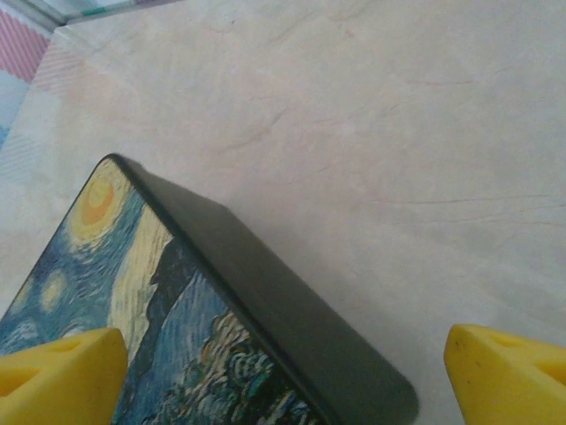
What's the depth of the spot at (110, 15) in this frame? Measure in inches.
About 18.0 inches.
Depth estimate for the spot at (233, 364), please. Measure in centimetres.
About 10.1 centimetres.
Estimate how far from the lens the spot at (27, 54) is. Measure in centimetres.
About 59.9 centimetres.
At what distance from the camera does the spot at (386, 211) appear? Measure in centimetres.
About 17.8 centimetres.
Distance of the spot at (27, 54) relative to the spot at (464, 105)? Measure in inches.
About 28.2 inches.
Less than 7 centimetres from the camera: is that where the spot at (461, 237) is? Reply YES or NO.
NO.
